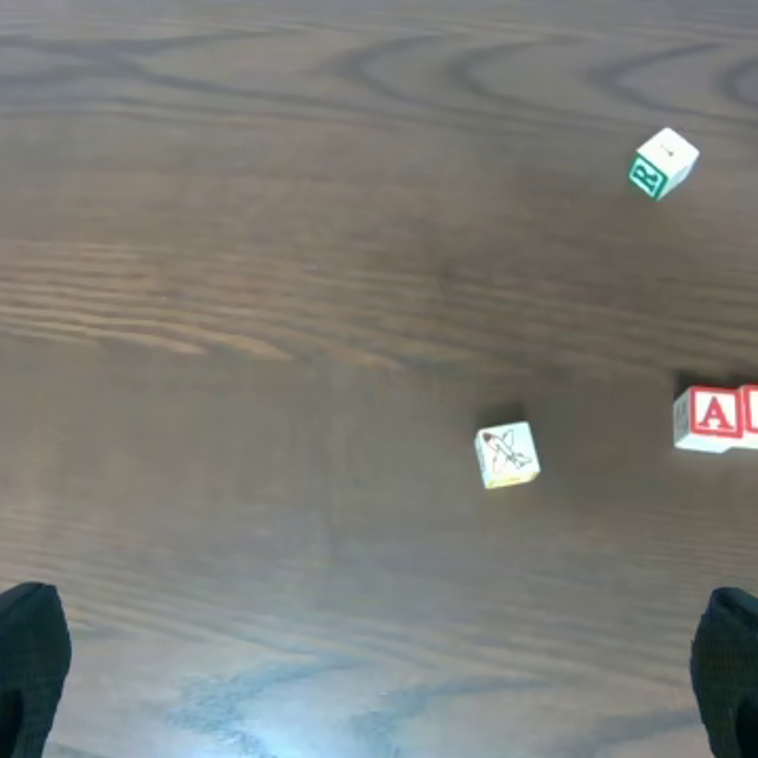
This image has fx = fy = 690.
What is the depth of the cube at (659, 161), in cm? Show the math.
Physical size ≈ 3.5 cm
Opposite edges: (641, 146), (681, 179)
Size in pixels = √((681 − 641)² + (179 − 146)²) = 52 px
Depth = focal length × physical size ÷ size in pixels = 690 × 3.5 ÷ 52 = 46.4 cm
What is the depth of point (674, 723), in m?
0.37
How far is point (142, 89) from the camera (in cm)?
55.0
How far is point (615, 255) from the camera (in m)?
0.47
